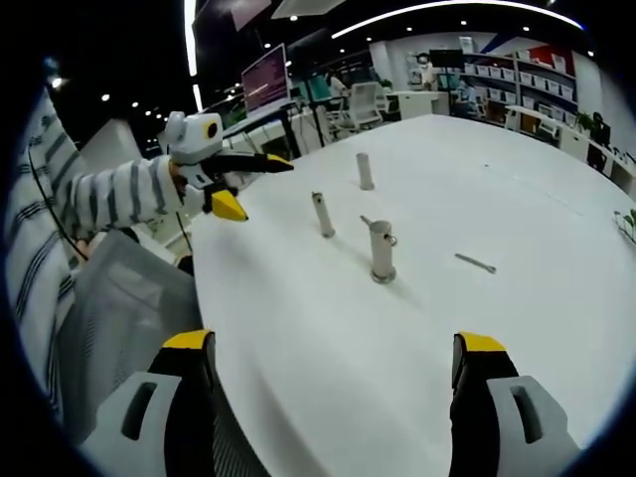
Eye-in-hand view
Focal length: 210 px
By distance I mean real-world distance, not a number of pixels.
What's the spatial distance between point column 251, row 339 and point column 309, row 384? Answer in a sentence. The estimated distance from point column 309, row 384 to point column 251, row 339 is 8.0 cm.
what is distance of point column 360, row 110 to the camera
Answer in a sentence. Measured from the camera, point column 360, row 110 is 208.2 cm away.
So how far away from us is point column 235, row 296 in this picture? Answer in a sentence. Looking through the camera, point column 235, row 296 is about 24.4 cm away.
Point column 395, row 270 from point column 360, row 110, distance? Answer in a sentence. From point column 395, row 270 to point column 360, row 110 it is 245.9 cm.
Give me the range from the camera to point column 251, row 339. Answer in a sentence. The depth of point column 251, row 339 is 19.3 cm.
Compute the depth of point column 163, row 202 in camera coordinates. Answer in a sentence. The range from the camera to point column 163, row 202 is 24.2 cm.
